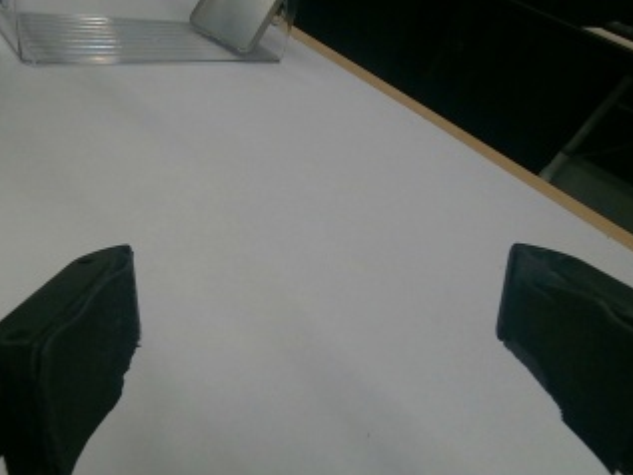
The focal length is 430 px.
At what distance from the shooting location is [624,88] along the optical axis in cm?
139.6

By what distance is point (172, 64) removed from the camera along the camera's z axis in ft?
1.188

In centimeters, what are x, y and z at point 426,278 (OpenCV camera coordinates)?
(6.3, 2.4, 25.9)

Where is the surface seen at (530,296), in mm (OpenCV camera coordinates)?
(41, 11, 88)

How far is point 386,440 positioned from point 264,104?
0.280m

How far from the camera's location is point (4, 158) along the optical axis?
0.693 ft

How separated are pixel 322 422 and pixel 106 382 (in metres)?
0.113

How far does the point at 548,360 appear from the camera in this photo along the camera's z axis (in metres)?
0.085

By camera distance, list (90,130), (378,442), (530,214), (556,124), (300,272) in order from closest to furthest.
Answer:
1. (378,442)
2. (300,272)
3. (90,130)
4. (530,214)
5. (556,124)

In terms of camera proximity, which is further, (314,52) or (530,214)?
(314,52)

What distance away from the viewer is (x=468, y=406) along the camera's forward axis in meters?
0.200

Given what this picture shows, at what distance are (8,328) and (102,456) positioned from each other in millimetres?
96

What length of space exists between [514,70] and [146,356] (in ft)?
6.303

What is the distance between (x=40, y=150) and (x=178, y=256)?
0.344 ft

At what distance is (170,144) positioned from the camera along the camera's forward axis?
0.890 feet

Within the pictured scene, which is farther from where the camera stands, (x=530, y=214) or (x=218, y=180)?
(x=530, y=214)

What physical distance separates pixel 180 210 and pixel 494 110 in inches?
74.35

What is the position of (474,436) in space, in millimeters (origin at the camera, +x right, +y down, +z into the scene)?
(66, 84, 189)

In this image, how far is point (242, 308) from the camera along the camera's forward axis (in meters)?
0.195

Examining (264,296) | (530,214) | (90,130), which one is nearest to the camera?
(264,296)

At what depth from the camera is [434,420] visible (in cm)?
18.8

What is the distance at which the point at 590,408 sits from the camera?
7.6 cm
